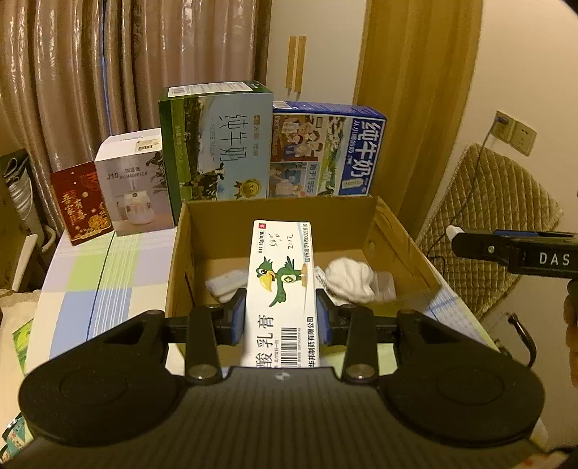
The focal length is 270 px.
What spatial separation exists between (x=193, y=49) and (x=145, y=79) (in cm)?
27.3

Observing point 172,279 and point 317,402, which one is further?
point 172,279

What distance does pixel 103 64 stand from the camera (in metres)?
0.88

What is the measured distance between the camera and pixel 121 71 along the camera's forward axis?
3.132 ft

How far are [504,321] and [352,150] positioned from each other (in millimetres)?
852

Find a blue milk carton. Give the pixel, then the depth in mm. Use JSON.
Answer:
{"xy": [324, 152], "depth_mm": 586}

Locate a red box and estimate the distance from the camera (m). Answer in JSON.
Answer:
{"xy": [80, 202], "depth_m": 0.422}

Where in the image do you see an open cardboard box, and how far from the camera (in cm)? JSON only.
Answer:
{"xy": [397, 235], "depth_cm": 40.6}

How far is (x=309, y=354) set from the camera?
0.398 ft

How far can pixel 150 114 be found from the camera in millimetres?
1155

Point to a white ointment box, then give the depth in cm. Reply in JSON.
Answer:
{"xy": [282, 289], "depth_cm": 14.5}

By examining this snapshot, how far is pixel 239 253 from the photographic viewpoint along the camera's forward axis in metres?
0.48

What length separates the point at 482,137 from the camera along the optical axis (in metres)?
0.72

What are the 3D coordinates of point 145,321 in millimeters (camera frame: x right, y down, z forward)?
(-50, 34, 84)

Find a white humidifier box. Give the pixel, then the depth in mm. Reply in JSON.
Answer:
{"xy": [134, 184], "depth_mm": 444}

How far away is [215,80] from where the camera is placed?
1.20 meters

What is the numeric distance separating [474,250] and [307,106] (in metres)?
0.49

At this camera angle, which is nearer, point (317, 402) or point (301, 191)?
point (317, 402)

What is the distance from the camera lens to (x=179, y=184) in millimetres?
481

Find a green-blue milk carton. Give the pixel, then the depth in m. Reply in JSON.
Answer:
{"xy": [217, 144], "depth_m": 0.461}

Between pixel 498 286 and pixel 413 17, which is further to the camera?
pixel 498 286

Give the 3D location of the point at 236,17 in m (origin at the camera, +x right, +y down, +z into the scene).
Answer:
(-0.232, -1.047, 1.009)

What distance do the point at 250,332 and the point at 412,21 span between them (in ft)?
2.66
